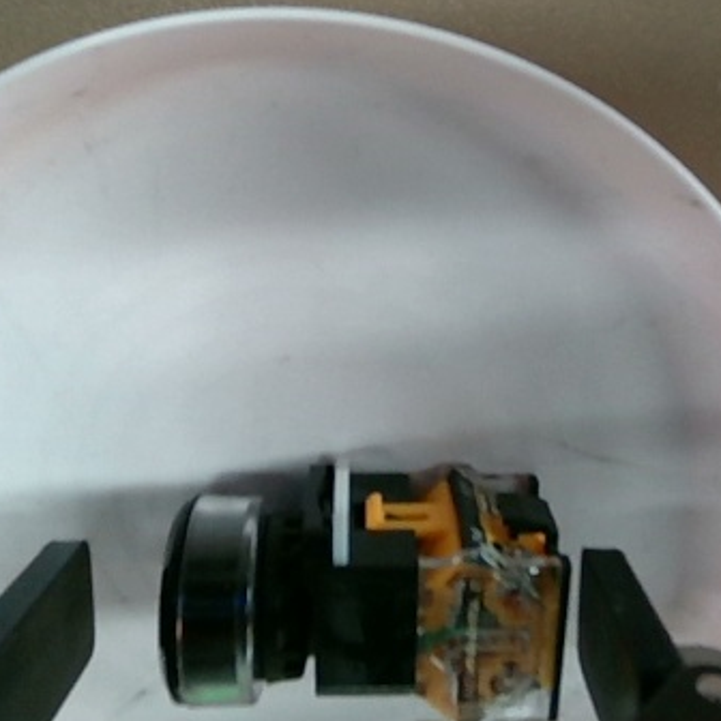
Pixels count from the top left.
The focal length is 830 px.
gripper tip distance to the orange switch at (359, 589) = 3 centimeters
